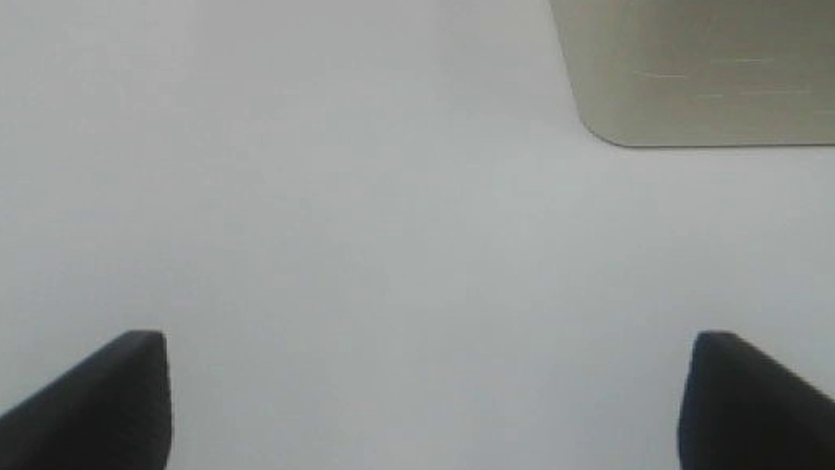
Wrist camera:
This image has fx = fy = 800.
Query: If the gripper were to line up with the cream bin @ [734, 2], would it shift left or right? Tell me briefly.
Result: The cream bin @ [734, 2] lies to the gripper's right.
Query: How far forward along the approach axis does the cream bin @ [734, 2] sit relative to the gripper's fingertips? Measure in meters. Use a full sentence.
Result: Only counting the approach direction, the cream bin @ [734, 2] is forward of the fingertip plane by 0.298 meters.
